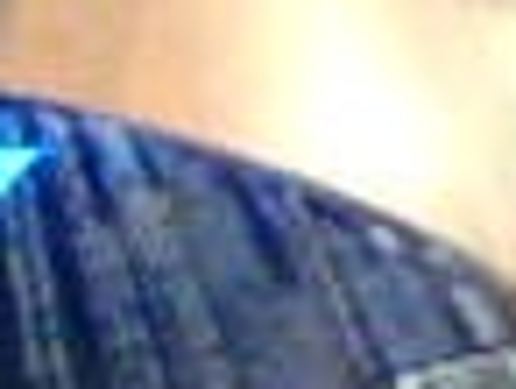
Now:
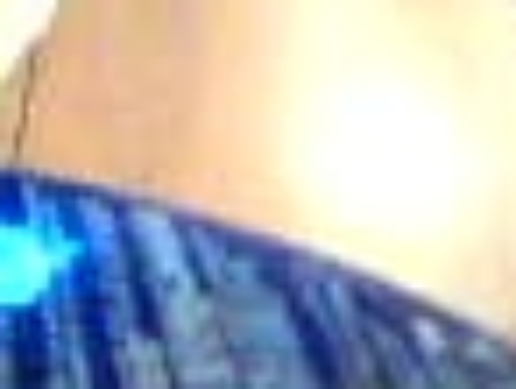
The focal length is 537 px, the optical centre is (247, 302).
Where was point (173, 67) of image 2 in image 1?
out of view
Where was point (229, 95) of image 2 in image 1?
[165, 5]
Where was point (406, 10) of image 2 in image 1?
out of view
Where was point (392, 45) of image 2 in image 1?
out of view
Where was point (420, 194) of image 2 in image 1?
[310, 42]
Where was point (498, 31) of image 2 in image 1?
out of view
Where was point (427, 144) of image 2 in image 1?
[314, 4]
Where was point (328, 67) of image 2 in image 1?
out of view
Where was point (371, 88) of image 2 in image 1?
out of view
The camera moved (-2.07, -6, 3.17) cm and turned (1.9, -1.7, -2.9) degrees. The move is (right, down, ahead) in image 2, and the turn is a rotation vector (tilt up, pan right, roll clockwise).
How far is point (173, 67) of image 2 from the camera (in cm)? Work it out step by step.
Same point in image 1: out of view, so can't triangulate
Depth ≈ 29.8 cm
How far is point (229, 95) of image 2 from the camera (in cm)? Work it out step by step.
Same point in image 1: (165, 5)
Lens distortion: too large to triangulate
Depth ≈ 25.2 cm
